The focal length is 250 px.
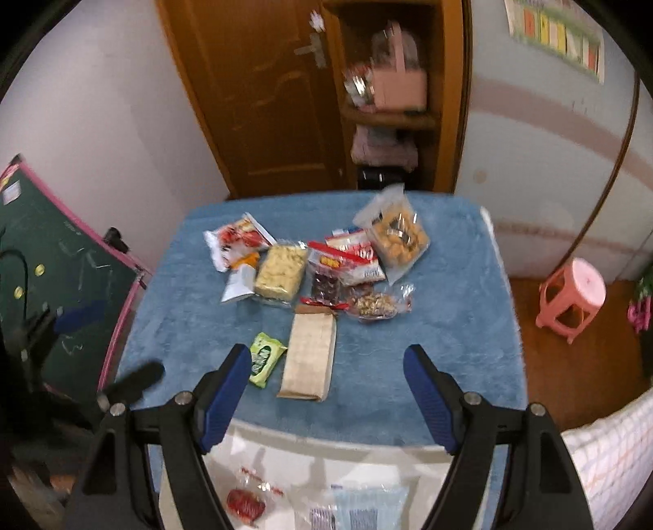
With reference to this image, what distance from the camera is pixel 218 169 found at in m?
1.442

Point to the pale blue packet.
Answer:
[363, 506]

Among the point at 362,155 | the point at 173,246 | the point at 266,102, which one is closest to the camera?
the point at 173,246

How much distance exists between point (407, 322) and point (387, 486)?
211mm

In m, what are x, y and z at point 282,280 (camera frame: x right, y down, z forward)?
(-0.064, 0.001, 0.351)

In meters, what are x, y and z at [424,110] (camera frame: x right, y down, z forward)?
(0.318, -0.556, 0.634)

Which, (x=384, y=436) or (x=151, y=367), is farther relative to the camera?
(x=384, y=436)

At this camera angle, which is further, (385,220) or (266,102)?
(266,102)

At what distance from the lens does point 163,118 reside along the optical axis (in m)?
0.877

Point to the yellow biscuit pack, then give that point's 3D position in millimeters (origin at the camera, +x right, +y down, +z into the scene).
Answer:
[282,274], at (-65, -8, 358)

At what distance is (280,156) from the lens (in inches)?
54.20

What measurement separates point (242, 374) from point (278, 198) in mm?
468

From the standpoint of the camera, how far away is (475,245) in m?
0.365

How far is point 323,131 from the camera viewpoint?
1.205 m

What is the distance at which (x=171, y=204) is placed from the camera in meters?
1.092

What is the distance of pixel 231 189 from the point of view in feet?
5.307

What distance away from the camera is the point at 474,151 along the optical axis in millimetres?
576

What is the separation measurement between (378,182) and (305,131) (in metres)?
0.590

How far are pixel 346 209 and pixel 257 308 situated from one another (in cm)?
24.3
